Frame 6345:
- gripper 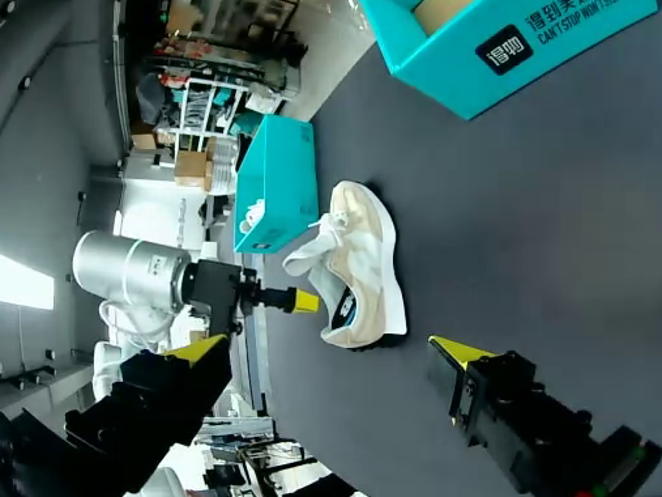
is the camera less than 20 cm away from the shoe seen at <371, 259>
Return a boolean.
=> false
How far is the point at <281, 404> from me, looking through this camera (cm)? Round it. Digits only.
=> 87
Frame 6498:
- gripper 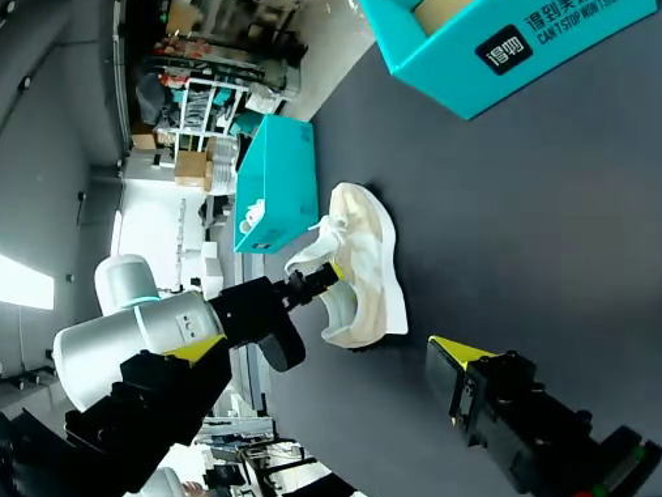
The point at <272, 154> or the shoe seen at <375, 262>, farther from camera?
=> point at <272, 154>
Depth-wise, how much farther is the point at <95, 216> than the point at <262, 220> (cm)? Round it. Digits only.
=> 306
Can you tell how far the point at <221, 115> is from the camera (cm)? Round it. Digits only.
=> 349
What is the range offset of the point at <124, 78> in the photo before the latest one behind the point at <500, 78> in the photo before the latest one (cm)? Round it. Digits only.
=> 251
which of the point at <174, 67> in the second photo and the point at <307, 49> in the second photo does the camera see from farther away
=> point at <307, 49> in the second photo
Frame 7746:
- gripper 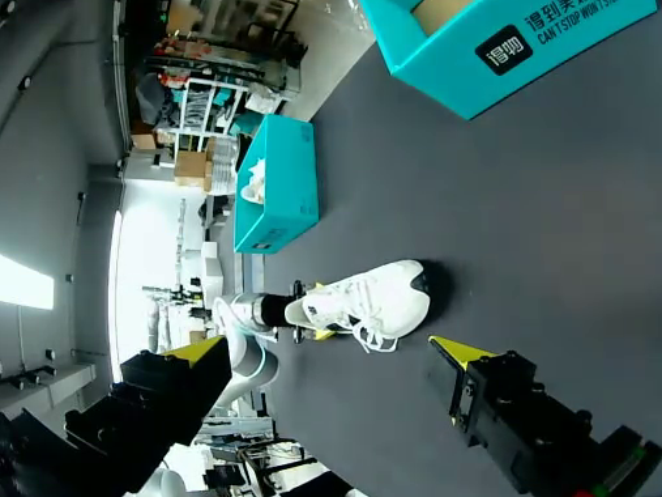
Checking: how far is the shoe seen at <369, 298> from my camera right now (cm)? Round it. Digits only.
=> 37
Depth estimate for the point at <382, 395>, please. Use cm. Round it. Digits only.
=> 43
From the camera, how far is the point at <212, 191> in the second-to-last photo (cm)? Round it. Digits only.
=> 285
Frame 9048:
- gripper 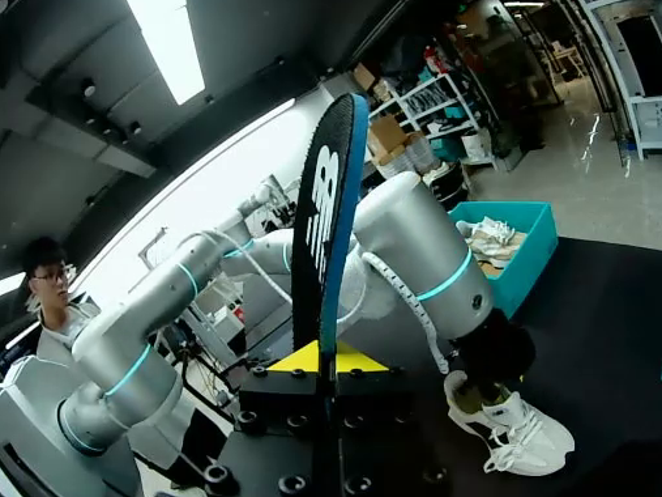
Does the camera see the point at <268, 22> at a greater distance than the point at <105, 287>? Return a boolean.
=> false
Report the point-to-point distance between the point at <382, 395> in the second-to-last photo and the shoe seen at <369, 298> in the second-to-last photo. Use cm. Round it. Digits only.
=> 20
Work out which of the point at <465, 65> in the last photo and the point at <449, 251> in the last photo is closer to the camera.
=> point at <449, 251> in the last photo
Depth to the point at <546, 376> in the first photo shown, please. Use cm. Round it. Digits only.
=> 20
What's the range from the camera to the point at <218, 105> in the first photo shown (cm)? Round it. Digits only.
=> 328
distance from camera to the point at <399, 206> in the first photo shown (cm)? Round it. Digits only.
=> 43
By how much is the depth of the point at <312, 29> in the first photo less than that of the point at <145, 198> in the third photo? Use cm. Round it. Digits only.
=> 129
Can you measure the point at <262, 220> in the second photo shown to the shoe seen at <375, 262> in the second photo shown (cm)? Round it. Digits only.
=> 32
